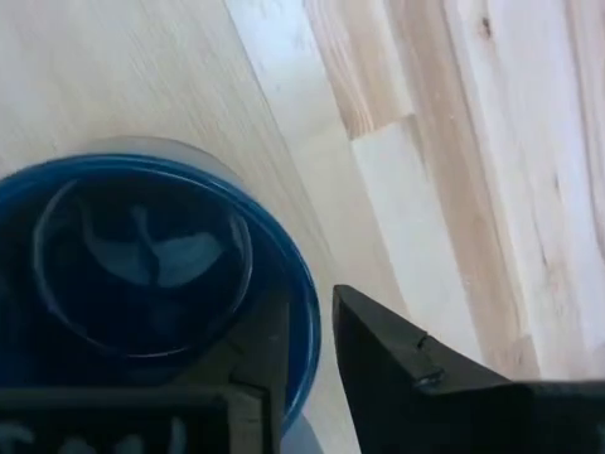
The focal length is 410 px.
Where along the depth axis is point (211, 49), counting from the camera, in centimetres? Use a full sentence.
The camera is separated from point (211, 49) by 18.6 centimetres.
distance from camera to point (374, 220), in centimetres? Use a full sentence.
Measured from the camera, point (374, 220) is 26.4 centimetres away.
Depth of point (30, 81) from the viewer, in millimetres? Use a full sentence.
From the viewpoint of this photo, point (30, 81) is 174 millimetres away.
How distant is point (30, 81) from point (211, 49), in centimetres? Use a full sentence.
The estimated distance from point (30, 81) to point (211, 49) is 8.2 centimetres.
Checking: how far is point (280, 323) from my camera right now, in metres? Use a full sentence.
In camera coordinates, point (280, 323) has a depth of 0.081 metres.
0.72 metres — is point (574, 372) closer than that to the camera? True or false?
true
